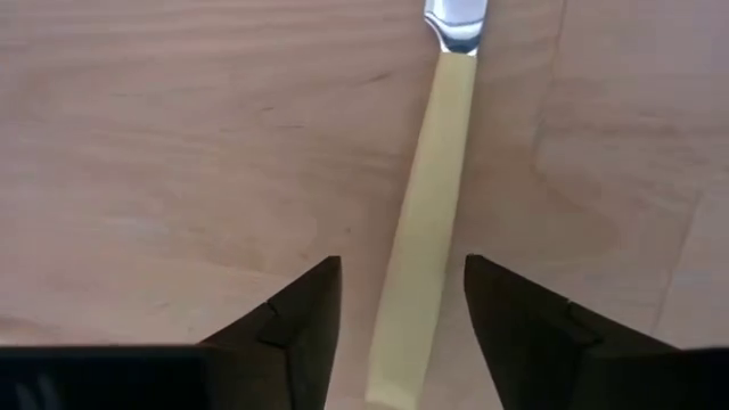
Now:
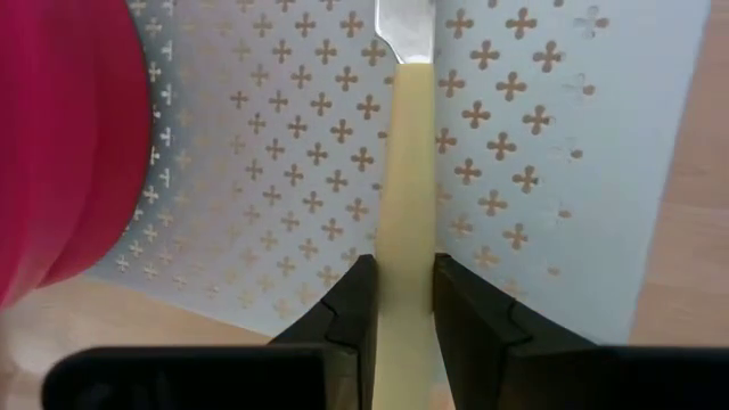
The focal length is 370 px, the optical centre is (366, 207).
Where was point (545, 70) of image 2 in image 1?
out of view
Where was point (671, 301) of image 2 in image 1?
out of view
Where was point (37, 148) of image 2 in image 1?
out of view
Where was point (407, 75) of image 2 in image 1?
moved
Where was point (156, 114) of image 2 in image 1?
out of view
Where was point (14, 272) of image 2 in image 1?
out of view
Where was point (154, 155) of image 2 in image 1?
out of view
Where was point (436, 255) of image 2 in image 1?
on the gripper
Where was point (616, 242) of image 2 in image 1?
out of view
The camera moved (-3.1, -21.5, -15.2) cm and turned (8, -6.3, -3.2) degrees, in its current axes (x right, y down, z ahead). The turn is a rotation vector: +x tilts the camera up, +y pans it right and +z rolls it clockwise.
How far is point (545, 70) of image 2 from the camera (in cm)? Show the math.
Match in image 1: out of view, so can't triangulate
Estimated depth ≈ 9.5 cm
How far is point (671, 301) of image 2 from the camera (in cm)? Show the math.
Match in image 1: out of view, so can't triangulate
Estimated depth ≈ 20.5 cm
